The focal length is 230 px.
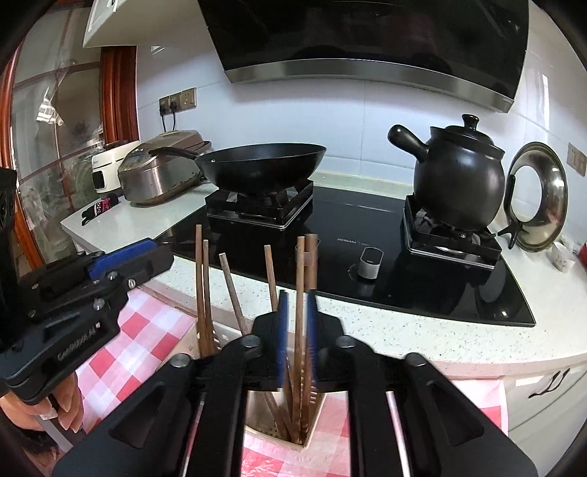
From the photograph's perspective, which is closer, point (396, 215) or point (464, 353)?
point (464, 353)

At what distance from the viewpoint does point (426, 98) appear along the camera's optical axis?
51.4 centimetres

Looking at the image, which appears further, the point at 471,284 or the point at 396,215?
the point at 396,215

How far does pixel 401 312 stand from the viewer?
11.04 inches

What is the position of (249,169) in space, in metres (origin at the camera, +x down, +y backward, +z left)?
(-0.125, -0.391, 0.079)

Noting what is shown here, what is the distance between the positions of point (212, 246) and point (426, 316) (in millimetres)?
394

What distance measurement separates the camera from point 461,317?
0.255 m

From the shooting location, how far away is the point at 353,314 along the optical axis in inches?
11.26

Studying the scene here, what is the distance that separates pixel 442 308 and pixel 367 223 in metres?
0.266

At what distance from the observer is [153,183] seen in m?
0.602

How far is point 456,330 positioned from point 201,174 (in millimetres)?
863

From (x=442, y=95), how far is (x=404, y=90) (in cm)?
12.6

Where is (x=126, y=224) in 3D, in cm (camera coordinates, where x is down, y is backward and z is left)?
(-4.3, -53.7, 49.4)

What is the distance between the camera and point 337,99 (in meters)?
0.620

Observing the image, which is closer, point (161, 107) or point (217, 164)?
point (217, 164)

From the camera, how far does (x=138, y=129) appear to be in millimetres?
952

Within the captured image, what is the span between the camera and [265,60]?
1.703 feet
